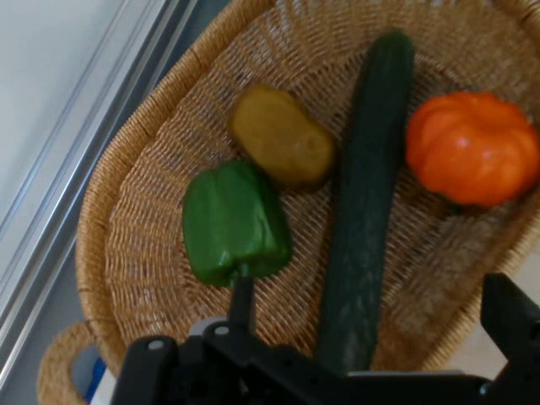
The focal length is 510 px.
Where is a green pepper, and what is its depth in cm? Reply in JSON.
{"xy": [234, 223], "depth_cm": 33.5}
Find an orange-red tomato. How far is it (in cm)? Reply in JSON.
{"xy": [472, 148], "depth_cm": 30.5}
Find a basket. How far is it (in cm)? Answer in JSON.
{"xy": [126, 219], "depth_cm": 39.2}
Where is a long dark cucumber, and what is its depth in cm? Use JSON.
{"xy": [368, 195], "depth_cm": 33.0}
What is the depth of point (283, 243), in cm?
34.9
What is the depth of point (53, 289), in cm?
48.5
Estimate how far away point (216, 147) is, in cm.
42.4
